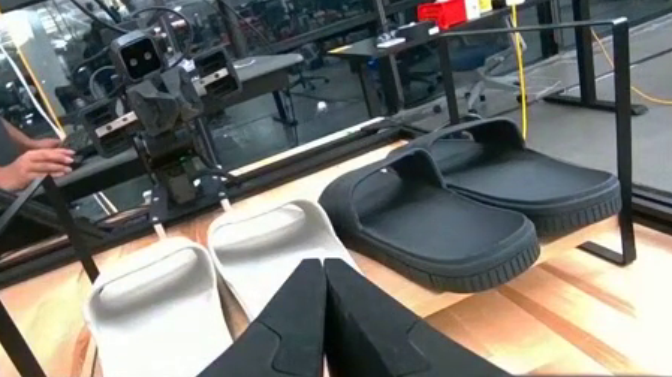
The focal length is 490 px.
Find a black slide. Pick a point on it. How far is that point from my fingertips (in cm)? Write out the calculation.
Where the fingertips would meet: pixel (326, 278), depth ≈ 10.9 cm
Black slide: pixel (496, 171), depth ≈ 41.0 cm
Ahead = object depth − fingertip depth = 41.0 − 10.9 = 30.1 cm
Right of the fingertips ≈ 17.3 cm
Down from the fingertips ≈ -3.9 cm
Total distance = √(ahead² + right² + down²) = √(30.1² + 17.3² + (-3.9)²) = 34.9 cm
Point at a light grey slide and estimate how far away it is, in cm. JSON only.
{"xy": [153, 305], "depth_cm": 40.8}
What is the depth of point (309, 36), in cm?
379.8
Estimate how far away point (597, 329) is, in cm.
31.7
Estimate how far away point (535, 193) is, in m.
0.346
